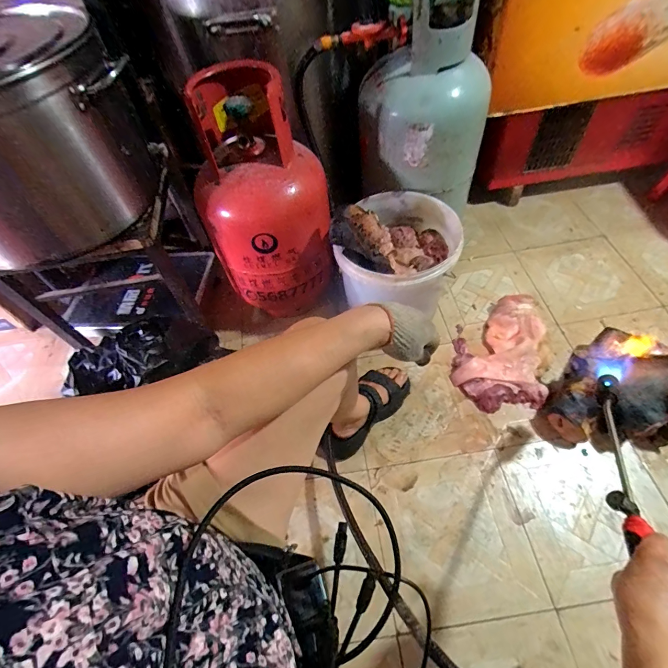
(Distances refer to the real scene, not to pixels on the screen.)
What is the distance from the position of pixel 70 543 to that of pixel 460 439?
2.682 feet

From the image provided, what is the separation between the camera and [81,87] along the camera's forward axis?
615 mm

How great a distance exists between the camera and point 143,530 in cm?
26.4

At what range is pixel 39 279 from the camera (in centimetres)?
118.4

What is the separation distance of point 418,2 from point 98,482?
3.315 feet

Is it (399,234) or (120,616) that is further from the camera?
(399,234)

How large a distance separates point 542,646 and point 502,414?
0.443m

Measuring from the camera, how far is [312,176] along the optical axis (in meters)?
0.849

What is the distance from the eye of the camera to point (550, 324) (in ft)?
3.457

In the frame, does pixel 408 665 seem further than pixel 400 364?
No

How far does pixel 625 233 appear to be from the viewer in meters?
1.268

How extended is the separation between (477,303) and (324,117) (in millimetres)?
769

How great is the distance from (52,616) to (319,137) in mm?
1354

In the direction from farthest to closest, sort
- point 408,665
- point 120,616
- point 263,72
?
point 263,72 → point 408,665 → point 120,616

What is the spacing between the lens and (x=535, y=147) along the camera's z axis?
4.078ft

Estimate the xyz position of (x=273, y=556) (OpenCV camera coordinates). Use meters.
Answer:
(-0.069, 0.253, 0.407)

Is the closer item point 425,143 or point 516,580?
point 516,580

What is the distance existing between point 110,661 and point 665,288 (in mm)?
1488

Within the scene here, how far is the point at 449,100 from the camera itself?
0.841 metres

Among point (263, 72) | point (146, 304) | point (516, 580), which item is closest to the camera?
point (516, 580)

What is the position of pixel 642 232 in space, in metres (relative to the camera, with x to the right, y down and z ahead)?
(1.098, -0.363, 1.279)

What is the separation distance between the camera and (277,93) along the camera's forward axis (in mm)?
712

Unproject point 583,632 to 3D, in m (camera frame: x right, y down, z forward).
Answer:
(0.457, 0.546, 0.657)
